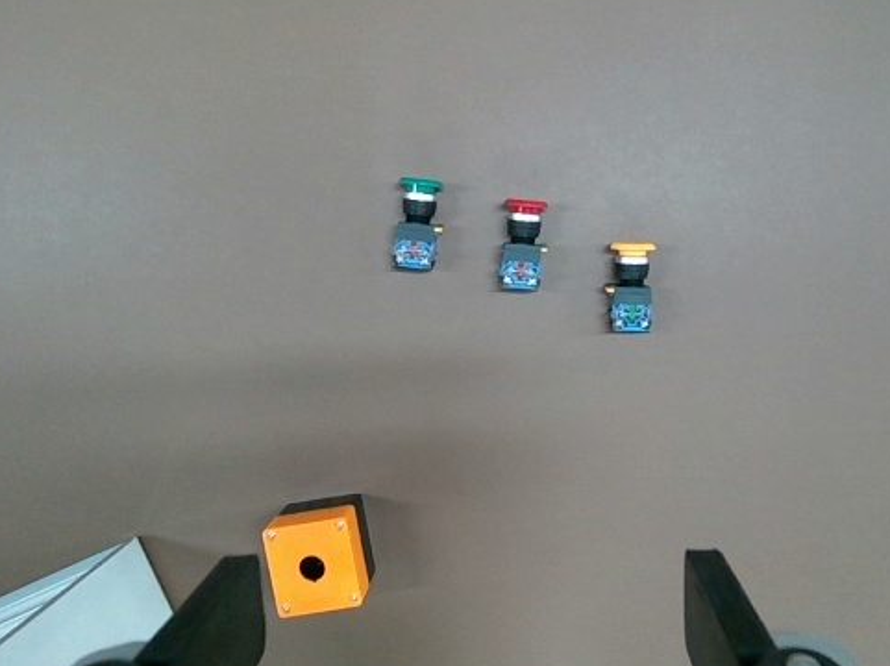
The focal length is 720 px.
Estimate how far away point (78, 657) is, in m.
0.522
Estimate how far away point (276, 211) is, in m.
0.634
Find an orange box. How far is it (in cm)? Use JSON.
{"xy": [317, 542], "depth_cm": 59.7}
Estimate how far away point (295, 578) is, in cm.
59.9
